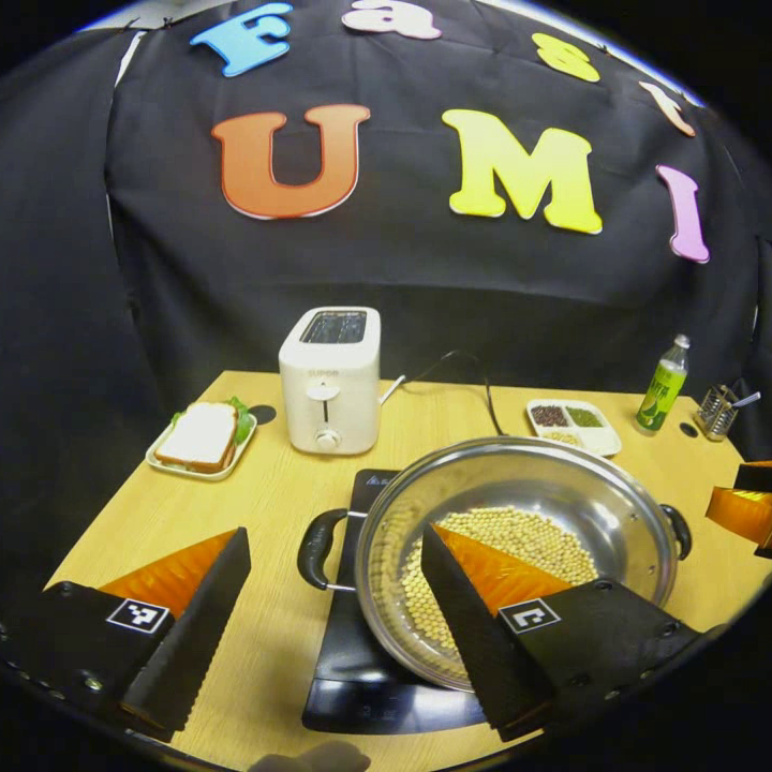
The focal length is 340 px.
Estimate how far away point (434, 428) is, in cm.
49.9
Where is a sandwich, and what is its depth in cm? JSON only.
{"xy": [199, 438], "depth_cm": 42.0}
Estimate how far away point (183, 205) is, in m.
0.516
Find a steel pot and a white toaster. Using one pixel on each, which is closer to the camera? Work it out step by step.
Steel pot: at (572, 488), depth ≈ 27.4 cm
White toaster: at (330, 381), depth ≈ 38.7 cm
Comparison: 27.4 < 38.7
Closer: steel pot
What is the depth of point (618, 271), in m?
0.497
